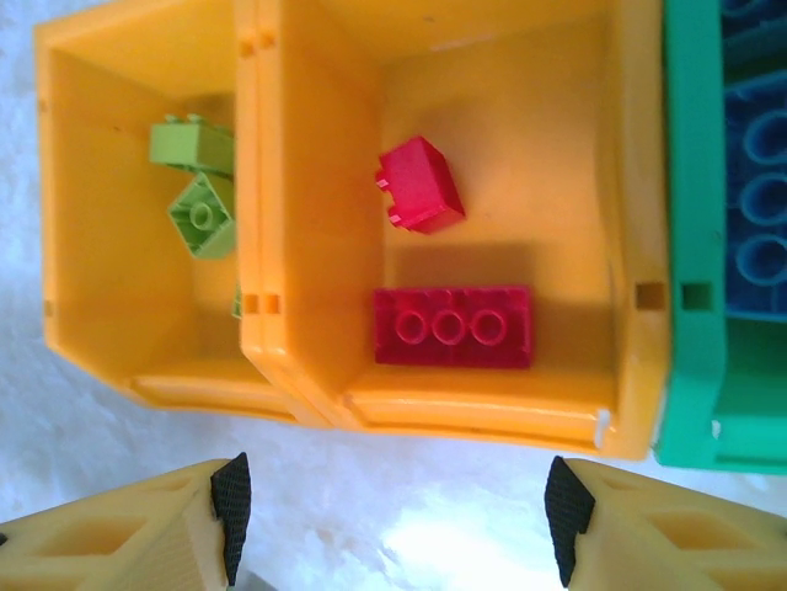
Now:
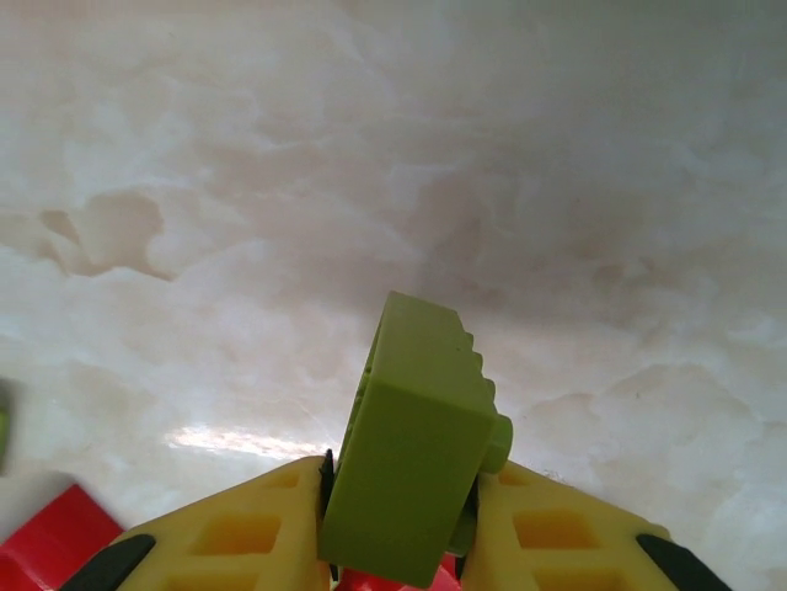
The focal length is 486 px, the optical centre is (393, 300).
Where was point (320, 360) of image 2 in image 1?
out of view
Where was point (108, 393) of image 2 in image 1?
out of view
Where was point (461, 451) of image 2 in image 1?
moved
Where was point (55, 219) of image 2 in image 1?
[389, 550]
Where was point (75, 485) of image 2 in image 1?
out of view
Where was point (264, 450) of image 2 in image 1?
out of view
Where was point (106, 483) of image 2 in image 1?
out of view
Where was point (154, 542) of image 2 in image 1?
on the gripper
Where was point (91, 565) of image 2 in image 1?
on the gripper
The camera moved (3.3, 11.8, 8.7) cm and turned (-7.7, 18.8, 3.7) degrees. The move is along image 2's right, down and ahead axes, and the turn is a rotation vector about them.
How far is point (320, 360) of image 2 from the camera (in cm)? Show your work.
Match in image 1: out of view, so can't triangulate
Depth ~ 15.2 cm
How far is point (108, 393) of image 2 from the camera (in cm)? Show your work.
Match in image 1: out of view, so can't triangulate
Depth ~ 15.9 cm
